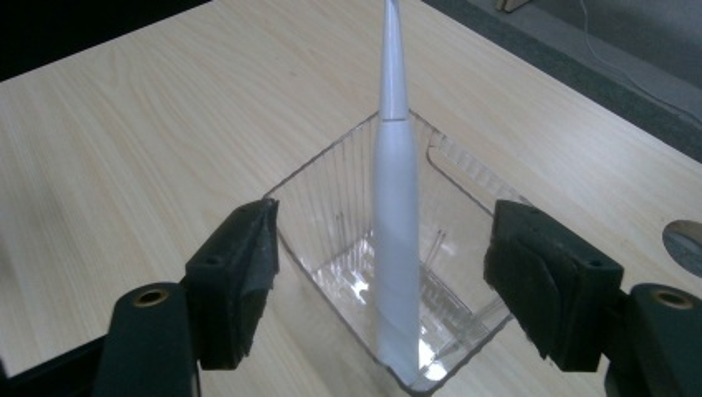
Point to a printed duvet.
I don't see a printed duvet.
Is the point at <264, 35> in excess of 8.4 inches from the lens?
Yes
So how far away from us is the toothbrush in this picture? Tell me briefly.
Somewhere near 7.1 inches.
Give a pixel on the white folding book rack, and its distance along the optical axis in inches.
I can't answer that: there isn't a white folding book rack in the photo.
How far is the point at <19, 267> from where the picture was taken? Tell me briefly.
Estimated at 10.5 inches.
